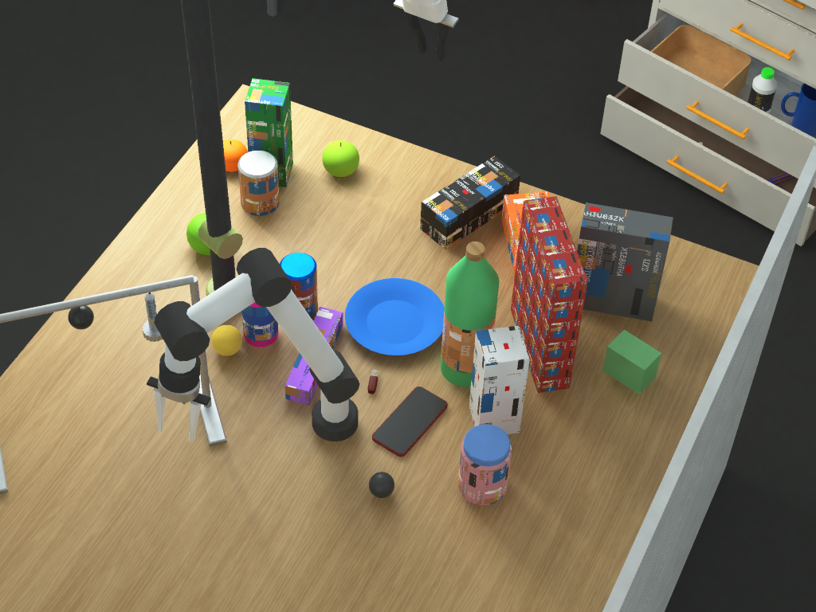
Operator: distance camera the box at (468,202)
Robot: 2.97 meters
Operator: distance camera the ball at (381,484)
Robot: 2.60 meters
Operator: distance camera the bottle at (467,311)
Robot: 2.63 meters
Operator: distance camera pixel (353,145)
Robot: 3.09 meters
